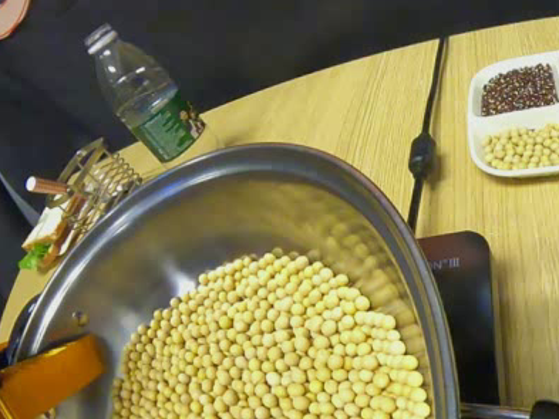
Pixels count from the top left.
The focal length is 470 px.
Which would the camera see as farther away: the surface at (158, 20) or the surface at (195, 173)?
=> the surface at (158, 20)
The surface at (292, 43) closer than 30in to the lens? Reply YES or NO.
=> YES
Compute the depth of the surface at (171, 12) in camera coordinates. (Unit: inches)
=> 21.0in
